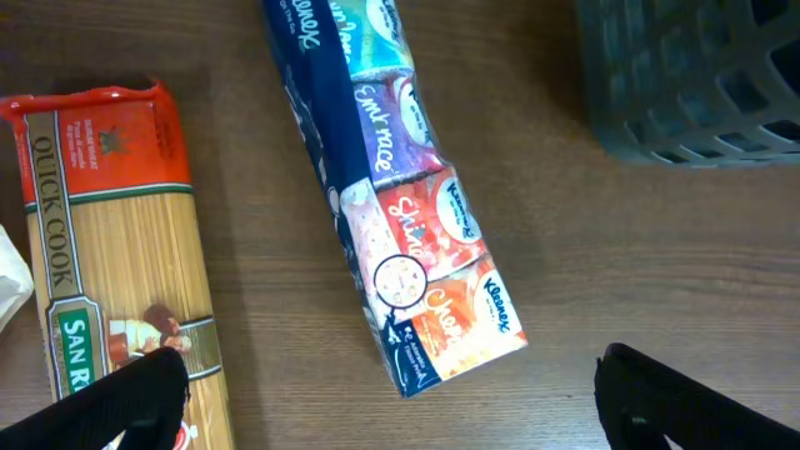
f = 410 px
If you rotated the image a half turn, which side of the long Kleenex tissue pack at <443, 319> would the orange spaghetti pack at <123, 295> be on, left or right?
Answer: right
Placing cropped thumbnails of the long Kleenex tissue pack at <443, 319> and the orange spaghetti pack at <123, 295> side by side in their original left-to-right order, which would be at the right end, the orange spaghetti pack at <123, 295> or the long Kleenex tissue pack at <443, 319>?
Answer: the long Kleenex tissue pack
